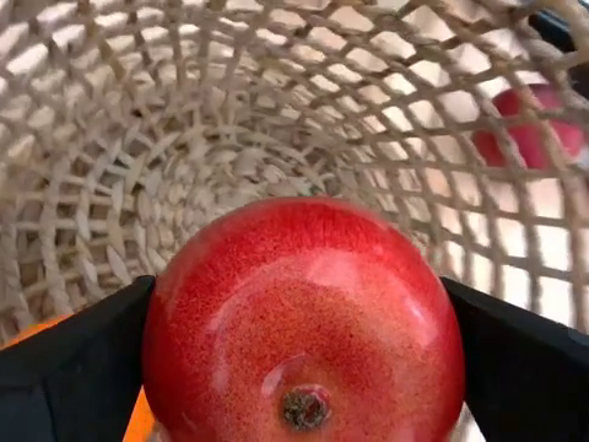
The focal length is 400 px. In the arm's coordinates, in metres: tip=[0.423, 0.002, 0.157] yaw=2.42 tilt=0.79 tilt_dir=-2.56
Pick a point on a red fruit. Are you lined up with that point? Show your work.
Red fruit: pixel (300, 322)
Where the gripper would land if it went straight down: (298, 291)
Offset right in the picture: about -0.011 m
Offset up in the picture: about -0.013 m
Picture right, in the arm's axes = (cos(yaw), sin(yaw)) = (cos(2.42), sin(2.42)) = (-0.751, 0.661)
Picture up, in the arm's axes = (-sin(yaw), cos(yaw)) = (-0.661, -0.751)
Move = offset right * picture right + offset up * picture up = -0.011 * (-0.751, 0.661) + (-0.013) * (-0.661, -0.751) = (0.017, 0.002) m
Target = tip + move = (0.423, 0.002) + (0.017, 0.002) = (0.440, 0.004) m
Length of the move = sqrt(0.017^2 + 0.002^2) = 0.017 m
Lined up (within 0.02 m)? 0.017 < 0.02, so yes
